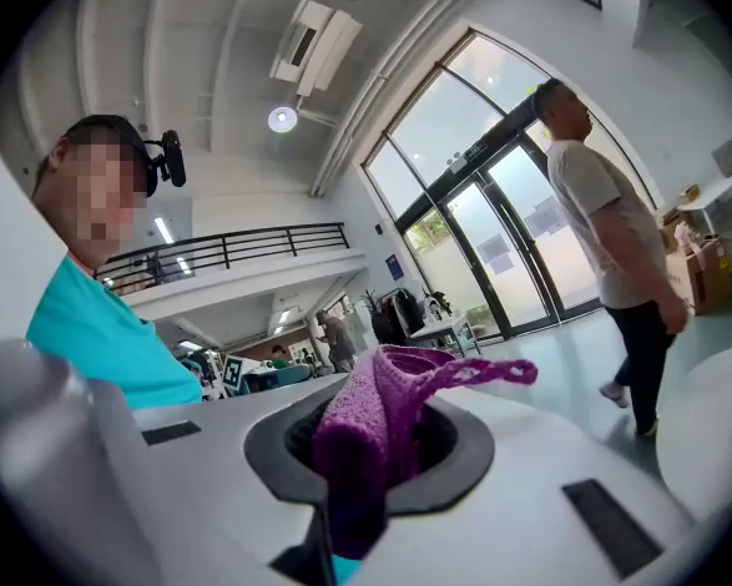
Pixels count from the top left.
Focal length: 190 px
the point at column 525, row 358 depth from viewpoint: 171.4 cm.
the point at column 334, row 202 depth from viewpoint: 439.3 cm.
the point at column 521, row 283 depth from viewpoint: 210.0 cm.
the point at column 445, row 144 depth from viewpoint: 231.3 cm.
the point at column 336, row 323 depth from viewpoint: 287.2 cm.
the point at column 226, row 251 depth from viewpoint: 286.7 cm.
